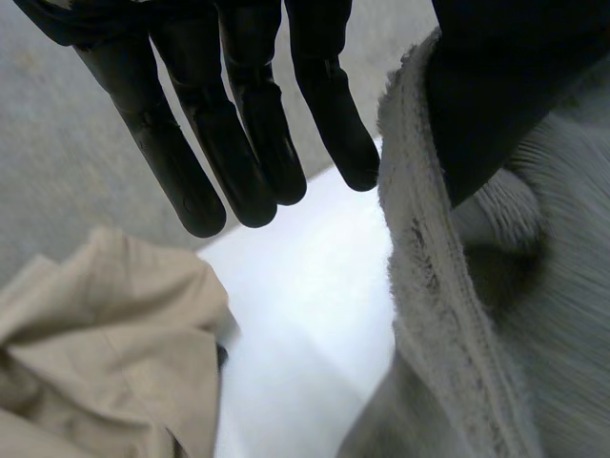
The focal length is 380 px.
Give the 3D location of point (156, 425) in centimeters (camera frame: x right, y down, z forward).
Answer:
(-11.8, 15.2, 29.3)

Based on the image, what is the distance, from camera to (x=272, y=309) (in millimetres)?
460

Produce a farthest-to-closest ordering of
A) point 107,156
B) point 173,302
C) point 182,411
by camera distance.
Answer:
1. point 107,156
2. point 173,302
3. point 182,411

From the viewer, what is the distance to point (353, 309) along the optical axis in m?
0.397

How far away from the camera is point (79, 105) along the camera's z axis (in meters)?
0.605

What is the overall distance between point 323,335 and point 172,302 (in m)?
0.154

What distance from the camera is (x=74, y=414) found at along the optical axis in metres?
0.292

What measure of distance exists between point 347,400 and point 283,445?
0.204 feet

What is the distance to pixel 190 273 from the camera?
1.266 feet

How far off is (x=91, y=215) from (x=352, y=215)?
17.85 inches

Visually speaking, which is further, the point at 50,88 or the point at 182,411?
the point at 50,88

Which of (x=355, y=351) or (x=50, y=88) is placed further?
(x=50, y=88)

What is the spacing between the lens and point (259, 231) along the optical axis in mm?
690

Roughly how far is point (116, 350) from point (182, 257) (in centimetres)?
11.6

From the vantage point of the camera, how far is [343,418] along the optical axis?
297 millimetres

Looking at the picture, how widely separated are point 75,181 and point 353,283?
0.507m

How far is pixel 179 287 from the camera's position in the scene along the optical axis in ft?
1.223

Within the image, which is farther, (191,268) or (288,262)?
(288,262)

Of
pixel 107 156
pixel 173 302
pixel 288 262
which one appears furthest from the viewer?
pixel 107 156

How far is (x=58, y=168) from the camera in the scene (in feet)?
2.016

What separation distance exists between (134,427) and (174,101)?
544mm

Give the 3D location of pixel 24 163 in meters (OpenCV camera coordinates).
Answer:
(-0.450, -0.110, 0.593)

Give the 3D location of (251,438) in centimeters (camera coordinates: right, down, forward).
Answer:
(-4.7, 17.6, 31.8)
